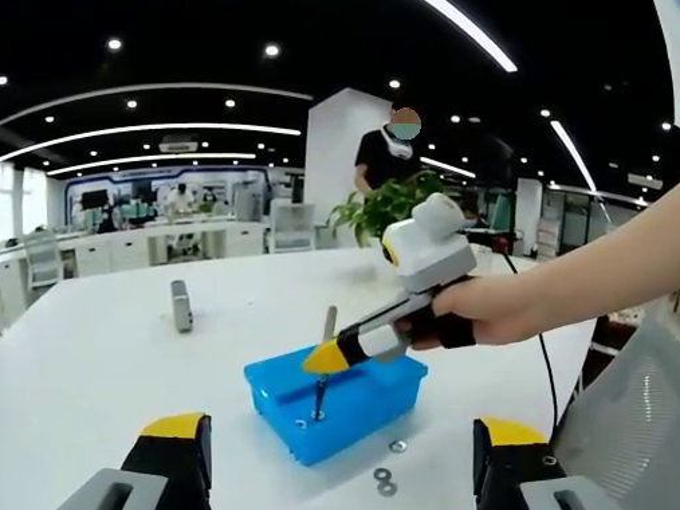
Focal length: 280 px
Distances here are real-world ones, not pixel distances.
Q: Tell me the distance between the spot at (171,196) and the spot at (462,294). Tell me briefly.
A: Close to 213.3 inches.
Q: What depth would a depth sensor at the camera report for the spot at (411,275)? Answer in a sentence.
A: I'd estimate 9.0 inches.
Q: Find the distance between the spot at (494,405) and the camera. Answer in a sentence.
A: The spot at (494,405) sits about 10.8 inches away.
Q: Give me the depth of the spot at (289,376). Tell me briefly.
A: Estimated at 11.7 inches.
